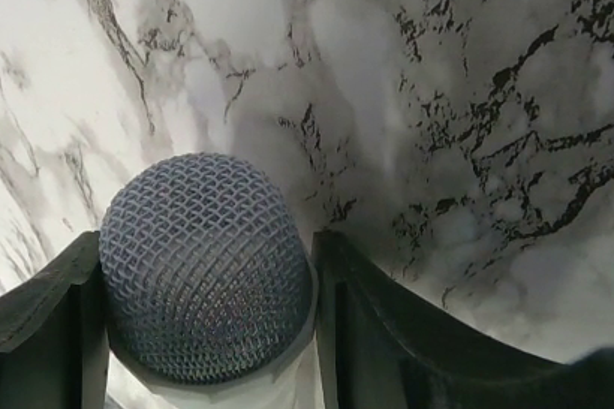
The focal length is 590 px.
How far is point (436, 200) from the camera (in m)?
0.12
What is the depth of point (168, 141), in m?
0.18
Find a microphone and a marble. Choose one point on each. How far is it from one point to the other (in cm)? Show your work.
Microphone: at (207, 271), depth: about 11.6 cm
Marble: at (441, 15), depth: about 10.1 cm
Difference across the image: about 6.2 cm
Depth difference = 11.6 - 10.1 = 1.5 cm
Distance = sqrt(difference across the image^2 + depth difference^2) = sqrt(6.2^2 + 1.5^2) = 6.4 cm
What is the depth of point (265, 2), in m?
0.13
